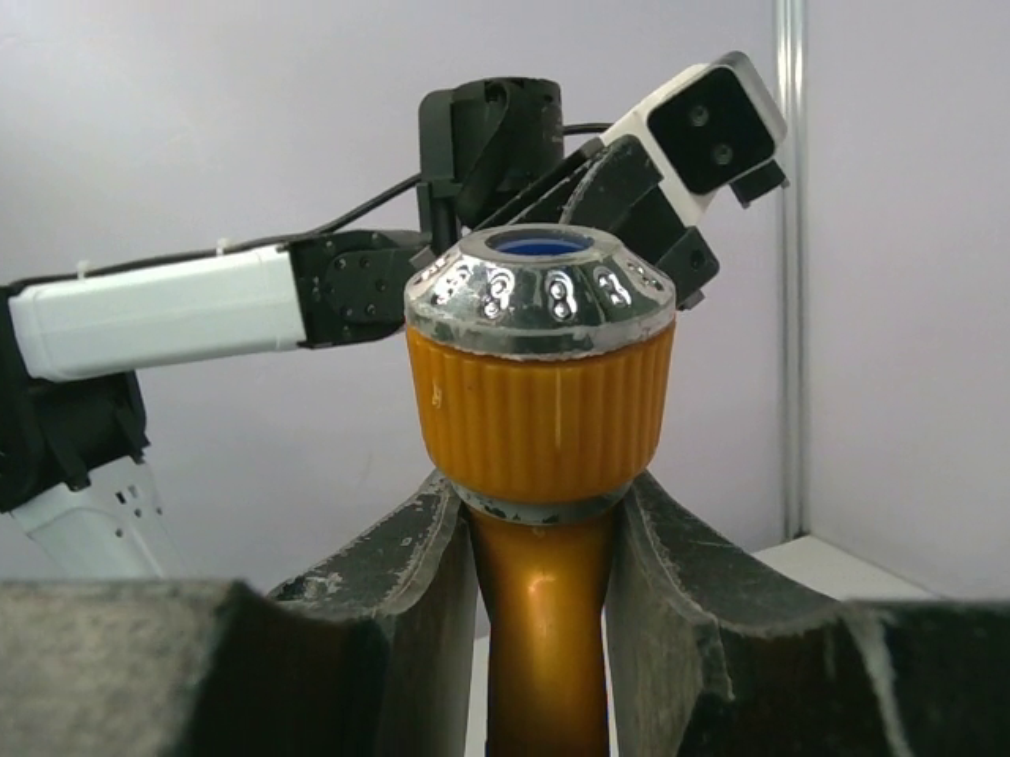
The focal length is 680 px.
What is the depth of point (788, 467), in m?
1.011
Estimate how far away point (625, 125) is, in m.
0.261
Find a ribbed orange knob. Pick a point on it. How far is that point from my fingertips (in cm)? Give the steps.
Where the fingertips would meet: at (544, 456), depth ≈ 14.9 cm
Ribbed orange knob: at (538, 426), depth ≈ 9.2 cm
Forward = object depth - fingertip depth = 9.2 - 14.9 = -5.7 cm
Right of the fingertips ≈ 0.0 cm
Down from the fingertips ≈ -1.0 cm
Straight-line distance = sqrt(forward^2 + right^2 + down^2) = sqrt((-5.7)^2 + 0.0^2 + (-1.0)^2) = 5.8 cm
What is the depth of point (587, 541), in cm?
10.6
